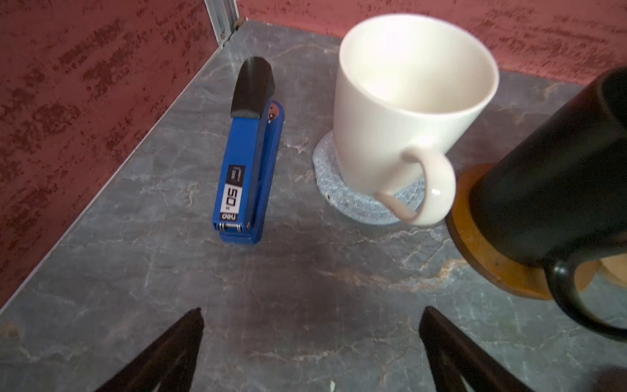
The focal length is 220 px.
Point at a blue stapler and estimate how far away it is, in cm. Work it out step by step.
Pixel: (247, 170)
Edge pixels: (235, 243), (266, 60)
Apparent size = √((266 − 235)² + (243 − 60)²) = 186 px
Physical size ≈ 15.1 cm
Distance = focal length × physical size / apparent size = 220 × 15.1 / 186 = 17.9 cm
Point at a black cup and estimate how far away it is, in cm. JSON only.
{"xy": [549, 177], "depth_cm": 12.6}
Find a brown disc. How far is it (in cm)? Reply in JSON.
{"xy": [489, 268], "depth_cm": 16.6}
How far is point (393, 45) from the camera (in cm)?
14.0
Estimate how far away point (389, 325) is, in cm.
15.7
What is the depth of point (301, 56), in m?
0.303
